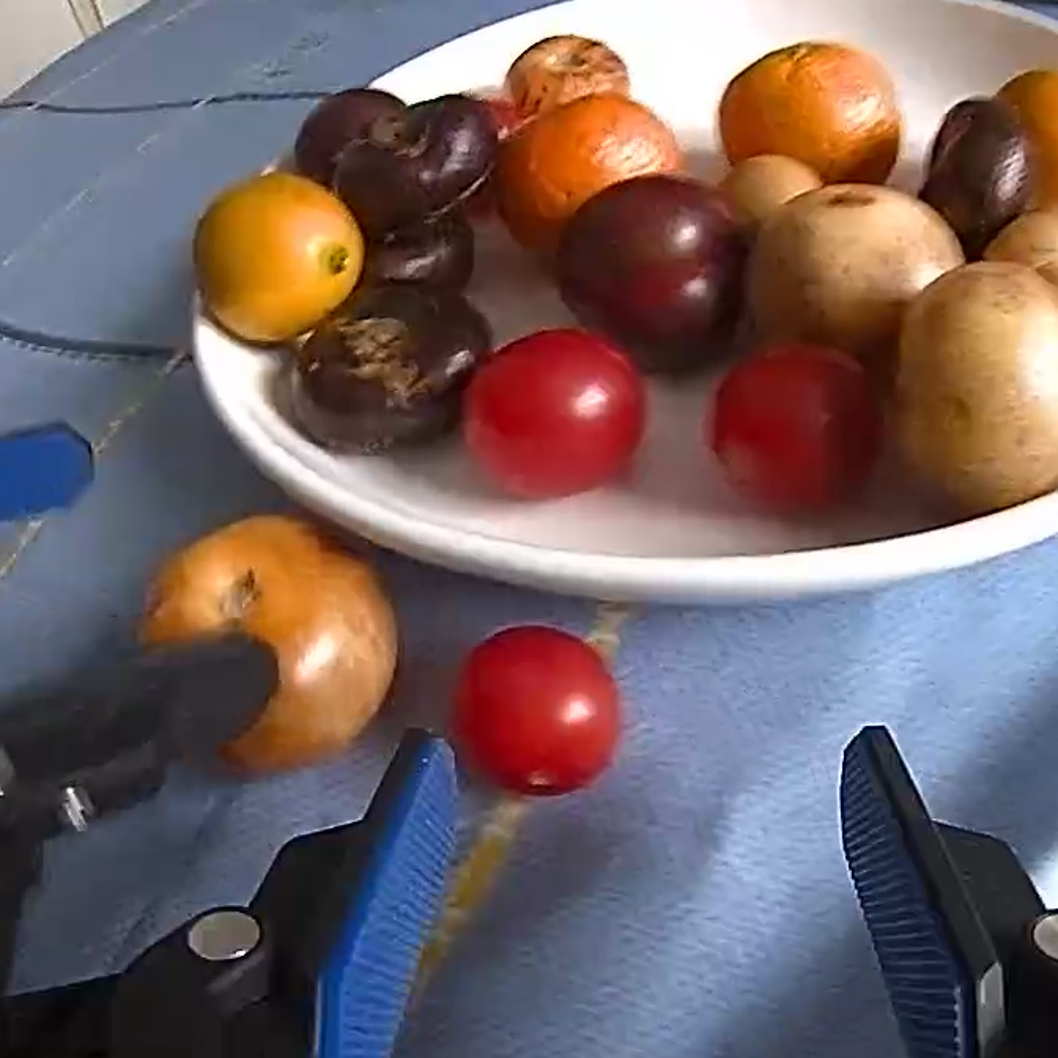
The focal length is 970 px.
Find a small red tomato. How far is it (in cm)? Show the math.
Pixel: (536, 701)
Edges: (536, 625), (536, 795)
Size in the image = 795 - 625 = 170 px
True size ≈ 2.7 cm
Distance = focal length * true size / size in the image = 970 * 2.7 / 170 = 15.4 cm
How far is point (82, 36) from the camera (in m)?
1.232
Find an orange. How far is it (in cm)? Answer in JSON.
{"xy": [824, 104], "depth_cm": 21.5}
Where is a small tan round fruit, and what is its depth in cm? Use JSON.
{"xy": [991, 403], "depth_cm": 13.8}
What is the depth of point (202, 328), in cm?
19.7
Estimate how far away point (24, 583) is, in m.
0.206
